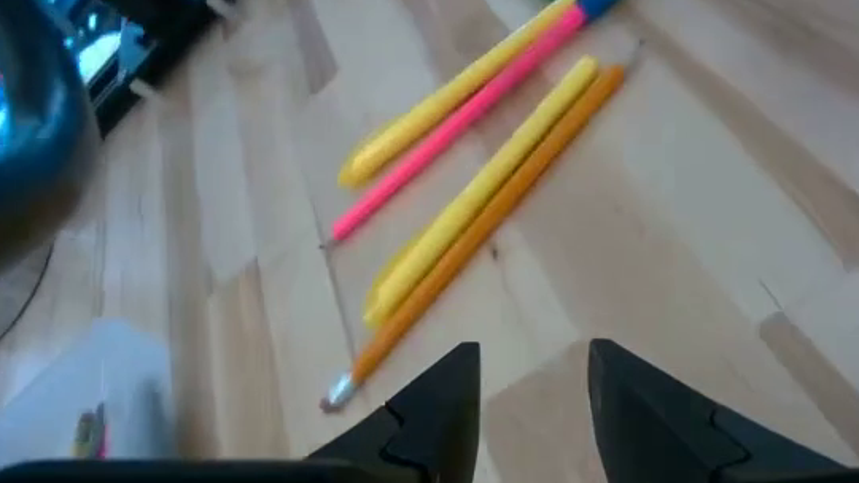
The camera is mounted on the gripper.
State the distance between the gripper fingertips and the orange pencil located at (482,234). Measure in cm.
About 9.7 cm
